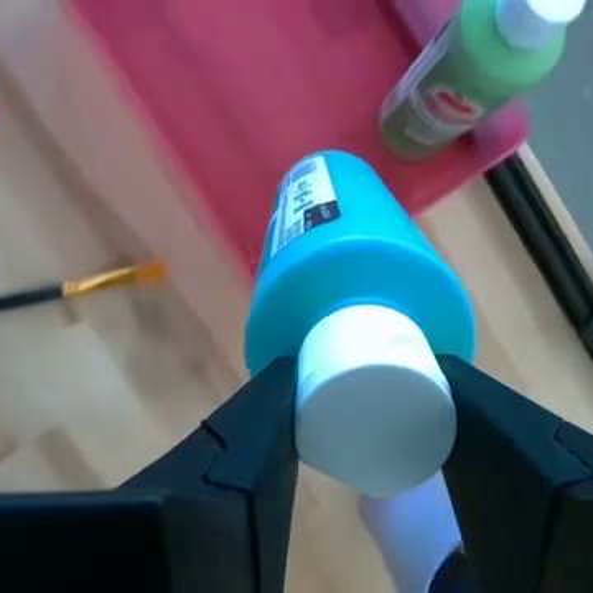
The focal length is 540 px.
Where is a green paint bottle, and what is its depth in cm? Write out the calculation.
Location: (470, 73)
Edges: (435, 34), (516, 97)
Apparent span = √((516 − 435)² + (97 − 34)²) = 103 px
Real span ≈ 4.8 cm
Distance = focal length × real span ÷ apparent span = 540 × 4.8 ÷ 103 = 25.2 cm
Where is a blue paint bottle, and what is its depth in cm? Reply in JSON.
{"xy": [354, 272], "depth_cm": 10.5}
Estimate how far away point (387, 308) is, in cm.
10.6
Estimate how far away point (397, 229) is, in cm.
11.4
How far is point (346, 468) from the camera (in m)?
0.089
